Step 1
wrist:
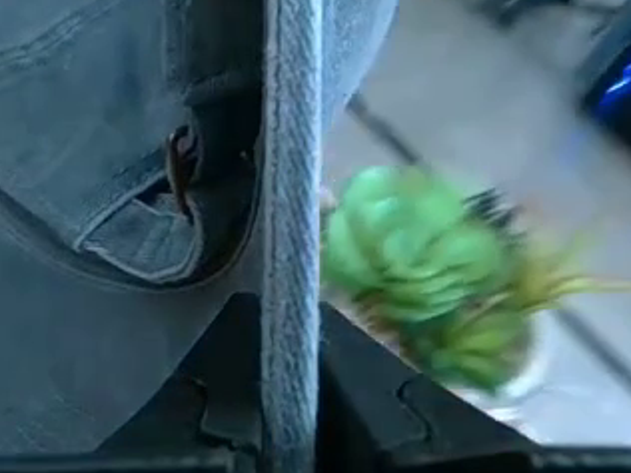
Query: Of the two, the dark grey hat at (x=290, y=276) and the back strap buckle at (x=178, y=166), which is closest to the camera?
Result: The dark grey hat.
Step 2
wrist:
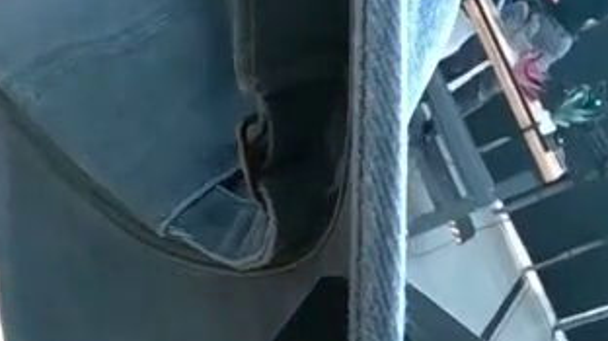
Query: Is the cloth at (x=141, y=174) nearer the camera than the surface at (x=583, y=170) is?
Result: Yes.
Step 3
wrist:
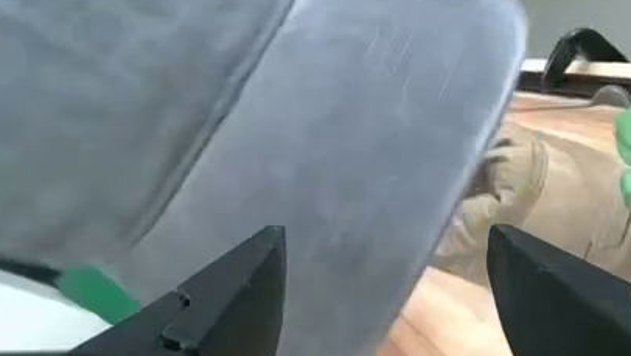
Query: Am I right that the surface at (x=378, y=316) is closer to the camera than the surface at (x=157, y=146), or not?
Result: Yes.
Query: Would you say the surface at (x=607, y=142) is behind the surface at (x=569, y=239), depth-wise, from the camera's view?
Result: Yes.
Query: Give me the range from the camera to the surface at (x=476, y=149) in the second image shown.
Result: Roughly 289.5 centimetres.
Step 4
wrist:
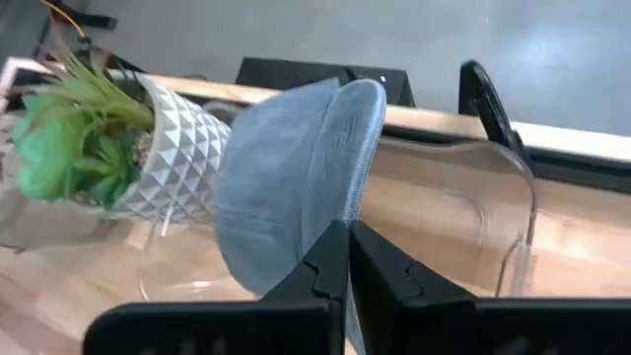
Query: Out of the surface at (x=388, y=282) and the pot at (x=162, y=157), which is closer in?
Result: The surface at (x=388, y=282).
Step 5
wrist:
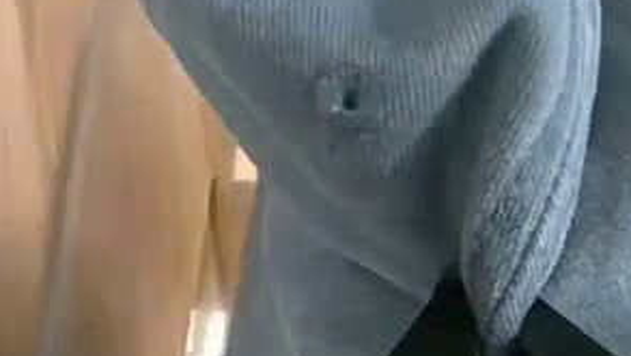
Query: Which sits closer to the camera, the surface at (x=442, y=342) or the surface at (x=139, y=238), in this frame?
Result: The surface at (x=442, y=342).
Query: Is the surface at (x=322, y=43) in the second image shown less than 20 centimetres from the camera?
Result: Yes.
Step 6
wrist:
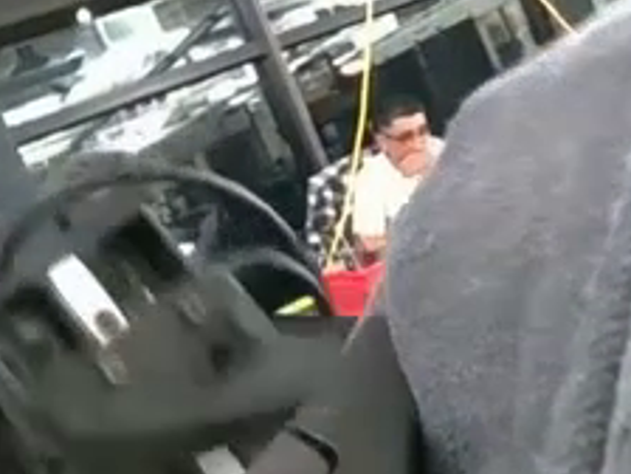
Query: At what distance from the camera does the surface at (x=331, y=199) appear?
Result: Roughly 325.5 centimetres.
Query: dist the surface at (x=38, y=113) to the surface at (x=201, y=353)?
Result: Roughly 364.7 centimetres.
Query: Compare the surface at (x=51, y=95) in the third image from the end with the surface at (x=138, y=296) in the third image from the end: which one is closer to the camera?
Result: The surface at (x=51, y=95) in the third image from the end.
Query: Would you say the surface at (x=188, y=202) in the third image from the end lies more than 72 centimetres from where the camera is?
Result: No.
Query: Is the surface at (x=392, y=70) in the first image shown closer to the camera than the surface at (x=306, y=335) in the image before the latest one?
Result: No.
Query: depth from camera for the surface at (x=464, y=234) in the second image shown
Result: Roughly 370.8 centimetres.
